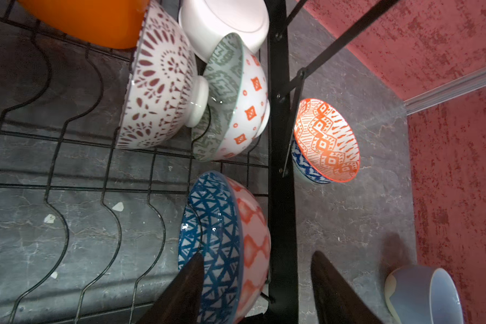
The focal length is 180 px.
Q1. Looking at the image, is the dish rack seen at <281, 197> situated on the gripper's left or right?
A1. Right.

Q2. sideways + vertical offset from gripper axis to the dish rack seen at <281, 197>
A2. 3.3 cm right, 5.1 cm down.

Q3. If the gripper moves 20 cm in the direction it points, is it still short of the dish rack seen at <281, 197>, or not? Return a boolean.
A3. False

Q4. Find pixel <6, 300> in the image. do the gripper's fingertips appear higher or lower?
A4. Higher.

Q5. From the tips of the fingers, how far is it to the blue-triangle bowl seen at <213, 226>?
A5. 12.1 cm.

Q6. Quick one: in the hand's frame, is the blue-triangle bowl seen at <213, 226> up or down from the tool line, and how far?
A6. 6.8 cm down.

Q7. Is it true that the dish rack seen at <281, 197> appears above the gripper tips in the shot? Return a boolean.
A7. True.

